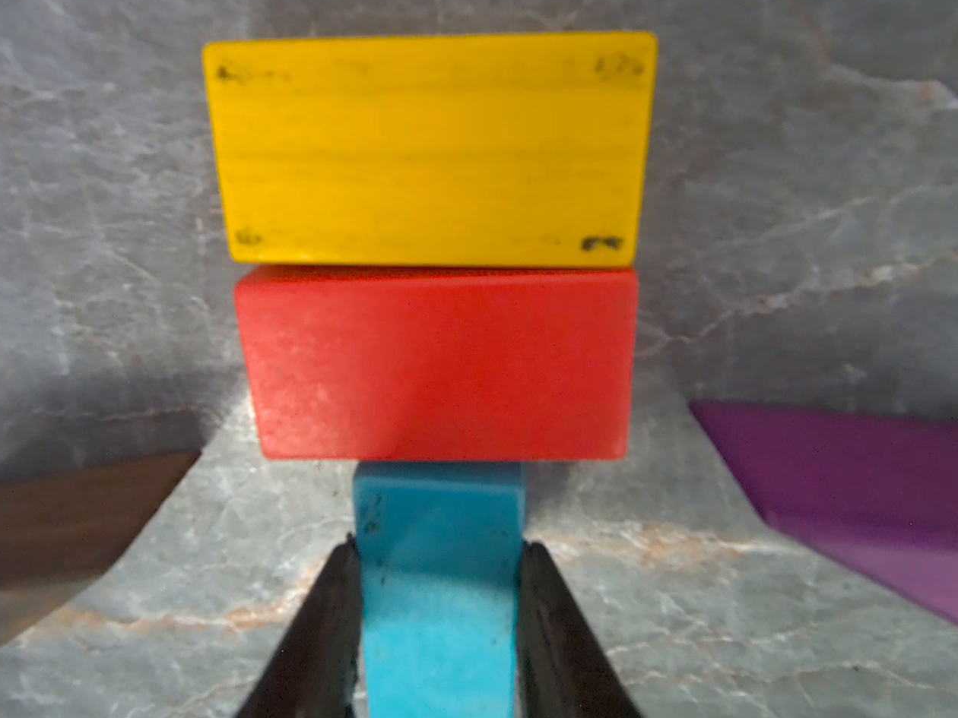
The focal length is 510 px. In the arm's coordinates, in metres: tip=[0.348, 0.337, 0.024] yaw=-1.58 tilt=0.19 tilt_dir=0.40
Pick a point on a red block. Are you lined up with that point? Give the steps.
Red block: pixel (401, 365)
Where the gripper would land: (433, 581)
Gap right in the picture ≈ -0.004 m
Gap up in the picture ≈ 0.043 m
Picture right, in the arm's axes = (cos(yaw), sin(yaw)) = (cos(-1.58), sin(-1.58)) = (-0.009, -1.000)
Picture up, in the arm's axes = (-sin(yaw), cos(yaw)) = (1.000, -0.009)
Move = gap right × picture right + gap up × picture up = -0.004 × (-0.009, -1.000) + 0.043 × (1.000, -0.009) = (0.043, 0.004) m
New position = tip + move = (0.348, 0.337) + (0.043, 0.004) = (0.391, 0.341) m
Length of the move = √(0.043² + 0.004²) = 0.043 m
Lined up (within 0.02 m)? 0.043 ≥ 0.02, so no
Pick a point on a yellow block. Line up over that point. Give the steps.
Yellow block: pixel (401, 150)
Where the gripper would land: (433, 581)
Gap right in the picture ≈ -0.005 m
Gap up in the picture ≈ 0.073 m
Picture right, in the arm's axes = (cos(yaw), sin(yaw)) = (cos(-1.58), sin(-1.58)) = (-0.009, -1.000)
Picture up, in the arm's axes = (-sin(yaw), cos(yaw)) = (1.000, -0.009)
Move = gap right × picture right + gap up × picture up = -0.005 × (-0.009, -1.000) + 0.073 × (1.000, -0.009) = (0.073, 0.004) m
New position = tip + move = (0.348, 0.337) + (0.073, 0.004) = (0.421, 0.341) m
Length of the move = √(0.073² + 0.004²) = 0.073 m
Lined up to begin with (within 0.02 m)? 0.073 ≥ 0.02, so no
